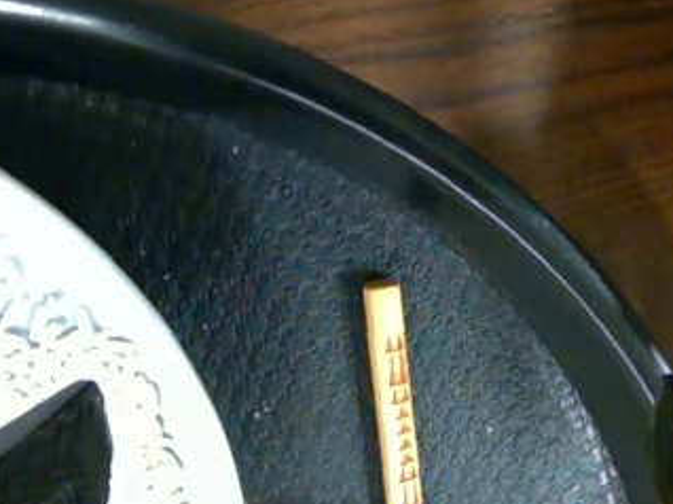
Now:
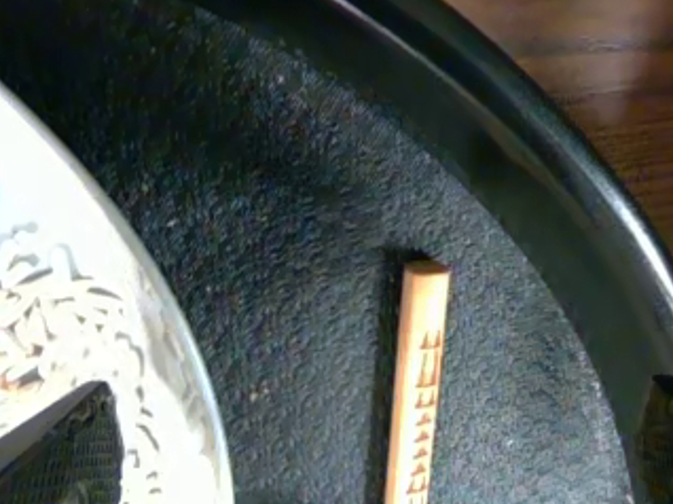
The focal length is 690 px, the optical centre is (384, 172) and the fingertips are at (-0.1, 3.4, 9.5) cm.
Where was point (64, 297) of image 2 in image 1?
[90, 347]
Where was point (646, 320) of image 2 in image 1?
[589, 313]
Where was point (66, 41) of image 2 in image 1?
[67, 147]
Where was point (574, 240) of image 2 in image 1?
[509, 251]
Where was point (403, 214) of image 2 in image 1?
[354, 244]
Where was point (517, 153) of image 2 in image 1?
[441, 181]
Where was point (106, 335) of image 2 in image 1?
[127, 374]
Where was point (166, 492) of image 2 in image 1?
out of view
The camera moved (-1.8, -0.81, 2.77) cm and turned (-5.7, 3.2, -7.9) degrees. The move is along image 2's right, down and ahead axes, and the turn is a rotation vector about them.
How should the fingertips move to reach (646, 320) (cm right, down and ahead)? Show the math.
In image 1: (589, 313)
Lens distortion: small
With the camera's turn undone = (589, 313) rotated by (5.7, -3.2, 7.9) degrees = (529, 265)
Parallax in x = 529 − 646 = -117 px
Pixels from centre = 529 − 384 = 145 px
Depth = (focal length × move right − pixels from centre × move ahead) ÷ parallax = (690 × (-1.8) − 145 × 2.77) ÷ (-117) = (-1242 − 401.65) ÷ (-117) = -1643.65 ÷ (-117) = 14.0 cm
Right of the camera = (x − centre x) × depth ÷ focal length = (646 − 384) × 14.0 ÷ 690 = 5.3 cm
Down from the camera = (y − centre y) × depth ÷ focal length = (320 − 172) × 14.0 ÷ 690 = 3.0 cm
Offset = (right, down, depth) − fingertips = (5.3, 3.0, 14.0) − (-0.1, 3.4, 9.5) = (5.4, -0.4, 4.5) cm
If I closed now, would that point be between the fingertips? no
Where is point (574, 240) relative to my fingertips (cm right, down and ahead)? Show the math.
In image 1: (509, 251)
Lens distortion: small
With the camera's turn undone = (509, 251) rotated by (5.7, -3.2, 7.9) degrees = (462, 195)
Parallax in x = 462 − 574 = -112 px
Pixels from centre = 462 − 384 = 78 px
Depth = (focal length × move right − pixels from centre × move ahead) ÷ parallax = (690 × (-1.8) − 78 × 2.77) ÷ (-112) = (-1242 − 216.06) ÷ (-112) = -1458.06 ÷ (-112) = 13.0 cm
Right of the camera = (x − centre x) × depth ÷ focal length = (574 − 384) × 13.0 ÷ 690 = 3.6 cm
Down from the camera = (y − centre y) × depth ÷ focal length = (240 − 172) × 13.0 ÷ 690 = 1.3 cm
Offset = (right, down, depth) − fingertips = (3.6, 1.3, 13.0) − (-0.1, 3.4, 9.5) = (3.7, -2.1, 3.5) cm
If I closed now, would that point be between the fingertips? no
